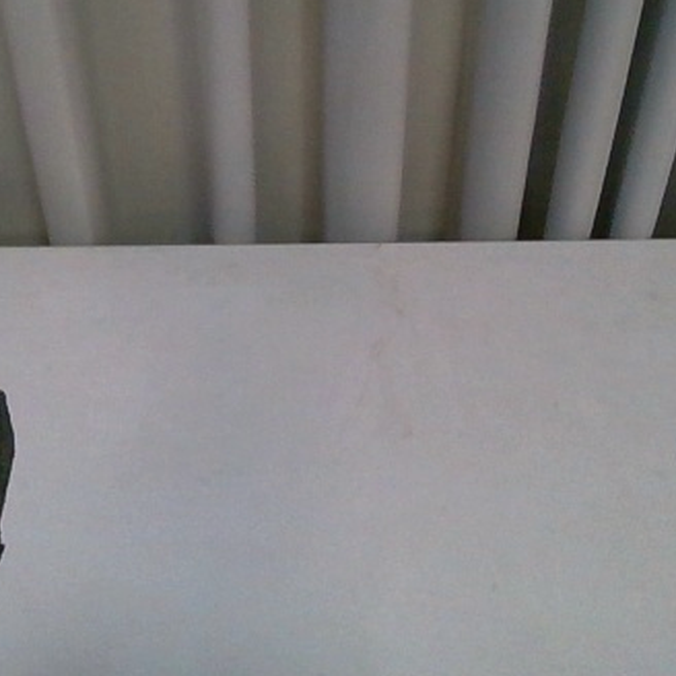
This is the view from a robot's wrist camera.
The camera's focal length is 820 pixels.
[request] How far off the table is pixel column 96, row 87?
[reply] It's 10.4 cm up.
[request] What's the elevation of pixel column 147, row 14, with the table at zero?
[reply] It's 15.7 cm up.
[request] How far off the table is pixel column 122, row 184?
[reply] It's 2.0 cm up.
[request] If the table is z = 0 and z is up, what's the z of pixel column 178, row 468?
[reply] Its height is 0.0 cm.
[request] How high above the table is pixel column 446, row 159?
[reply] It's 4.5 cm up.
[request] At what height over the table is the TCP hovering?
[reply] The drop is 24.0 cm.
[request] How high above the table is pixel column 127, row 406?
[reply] Its height is 0.0 cm.
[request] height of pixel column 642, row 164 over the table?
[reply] Its height is 5.6 cm.
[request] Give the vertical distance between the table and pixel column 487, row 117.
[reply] Its height is 8.8 cm.
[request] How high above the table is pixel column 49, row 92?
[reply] It's 11.0 cm up.
